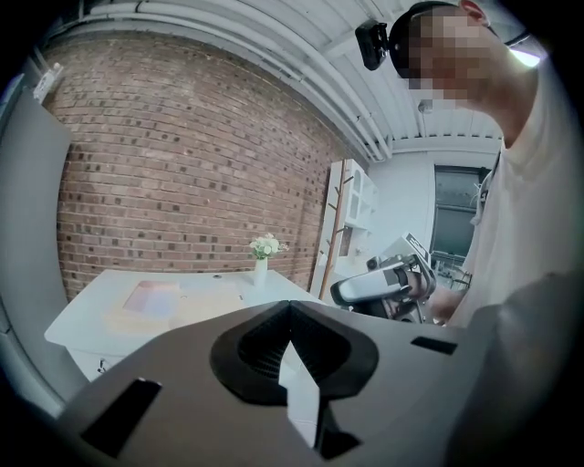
real distance the folder near (197, 305) to point (268, 214):
0.81 m.
real distance point (338, 242) to point (312, 123):
1.34 m.
real distance point (309, 243) to point (290, 156):
0.90 m.
real distance point (386, 224) to point (368, 149):
1.33 m.
extra camera distance point (338, 242) compared to the folder near (197, 305):
0.80 m.
point (386, 224) camera distance:
2.01 m.
